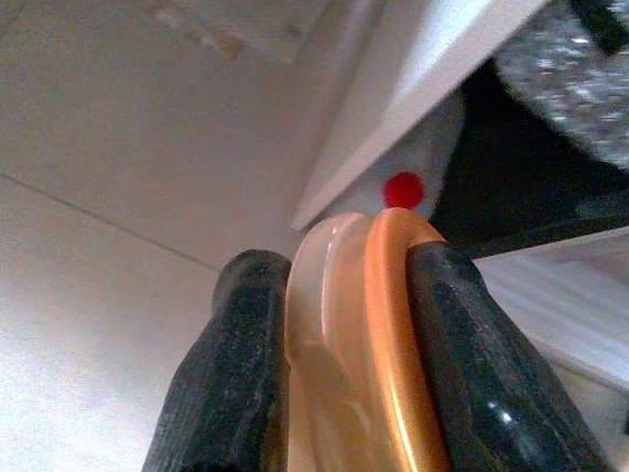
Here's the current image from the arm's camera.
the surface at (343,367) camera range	74 mm
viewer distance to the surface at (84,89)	649 mm
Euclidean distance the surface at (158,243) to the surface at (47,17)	370 mm
